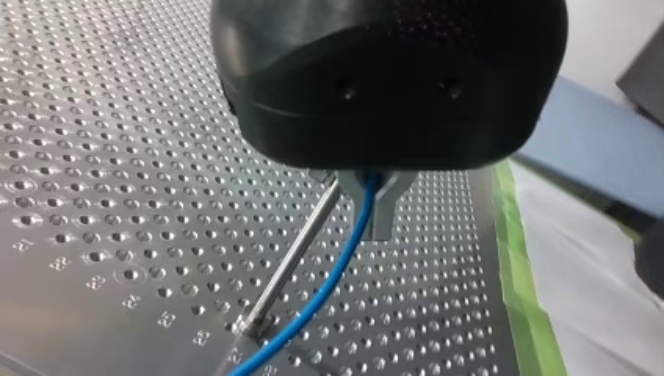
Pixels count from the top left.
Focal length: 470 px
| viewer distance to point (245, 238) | 32 cm |
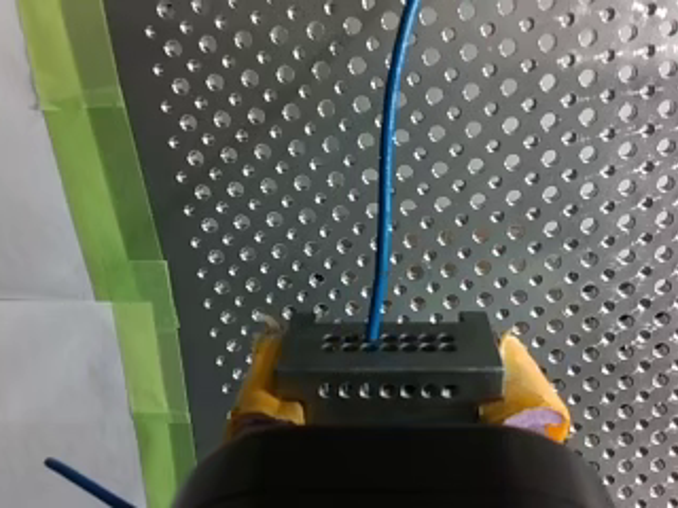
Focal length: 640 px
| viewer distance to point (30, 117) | 39 cm |
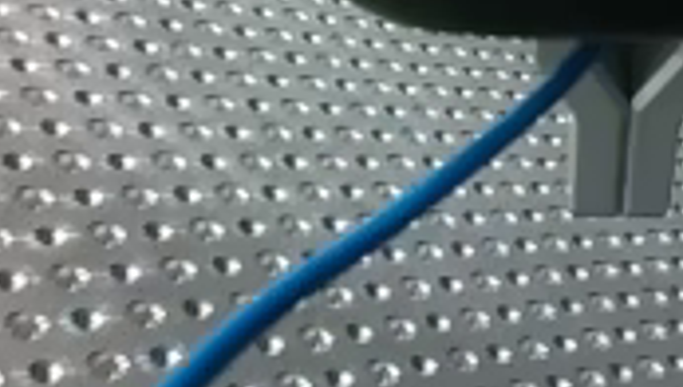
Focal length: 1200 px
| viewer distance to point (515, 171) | 43 cm |
